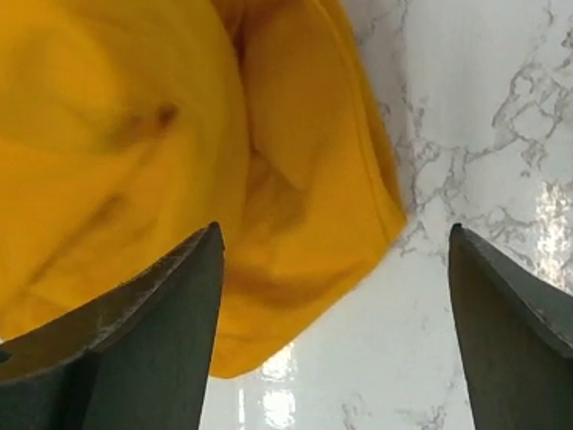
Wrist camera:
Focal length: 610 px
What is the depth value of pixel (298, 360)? 30.6 centimetres
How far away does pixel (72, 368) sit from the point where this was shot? 7.4 centimetres
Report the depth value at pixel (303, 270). 28.6 centimetres
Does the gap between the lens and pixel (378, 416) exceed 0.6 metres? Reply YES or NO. NO
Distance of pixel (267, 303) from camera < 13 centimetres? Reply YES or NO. NO
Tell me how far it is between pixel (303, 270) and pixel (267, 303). 2.2 centimetres
